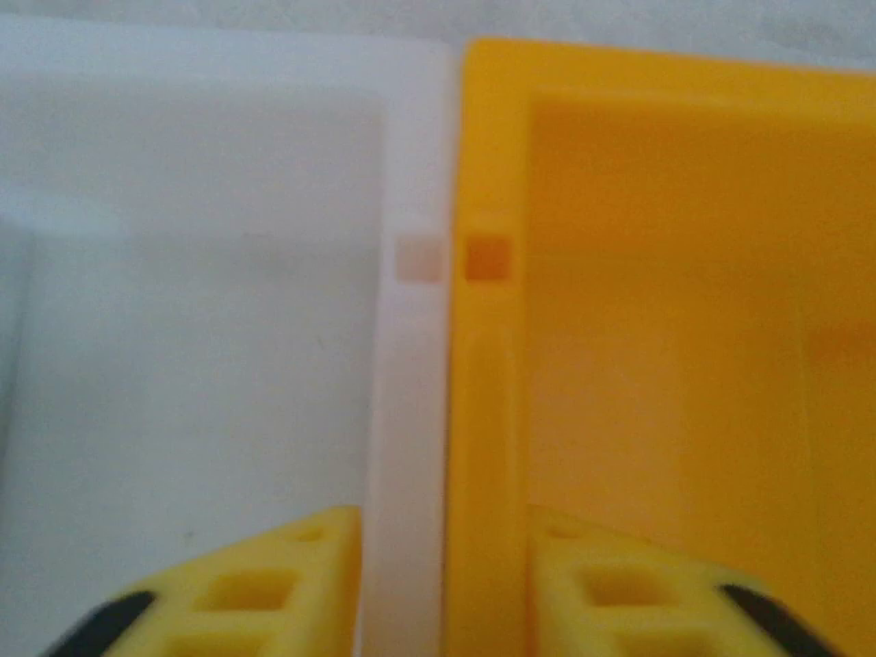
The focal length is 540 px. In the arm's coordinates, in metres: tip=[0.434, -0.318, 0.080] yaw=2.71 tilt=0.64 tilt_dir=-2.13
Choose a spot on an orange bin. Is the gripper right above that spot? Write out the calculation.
Orange bin: pixel (664, 370)
Spot straight below the gripper: (434, 533)
Gap right in the image ≈ 0.070 m
Gap up in the image ≈ 0.034 m
Image right, in the arm's axes = (cos(yaw), sin(yaw)) = (cos(2.71), sin(2.71)) = (-0.908, 0.418)
Image up, in the arm's axes = (-sin(yaw), cos(yaw)) = (-0.418, -0.908)
Move = gap right × image right + gap up × image up = 0.070 × (-0.908, 0.418) + 0.034 × (-0.418, -0.908) = (-0.078, -0.002) m
New position = tip + move = (0.434, -0.318) + (-0.078, -0.002) = (0.356, -0.320) m
Length of the move = √((-0.078)² + (-0.002)²) = 0.078 m
Lined up (within 0.02 m)? 0.078 ≥ 0.02, so no
